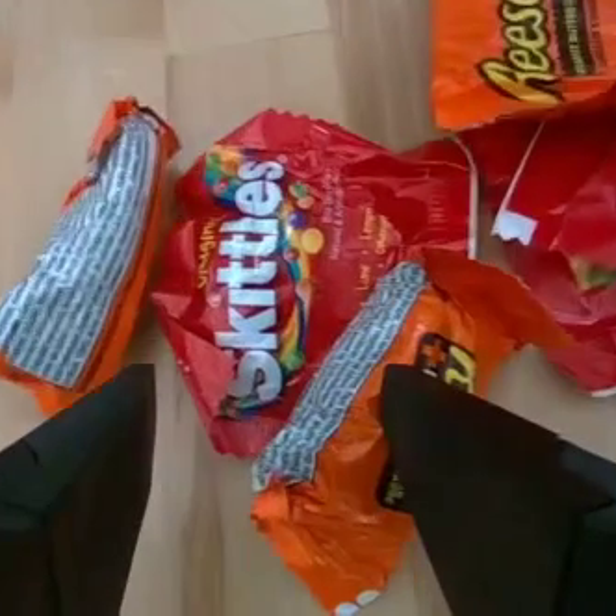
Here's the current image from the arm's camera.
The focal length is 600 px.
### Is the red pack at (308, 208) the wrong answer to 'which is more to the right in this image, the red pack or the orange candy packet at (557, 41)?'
yes

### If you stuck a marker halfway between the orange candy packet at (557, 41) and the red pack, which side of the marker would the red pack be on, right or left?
left

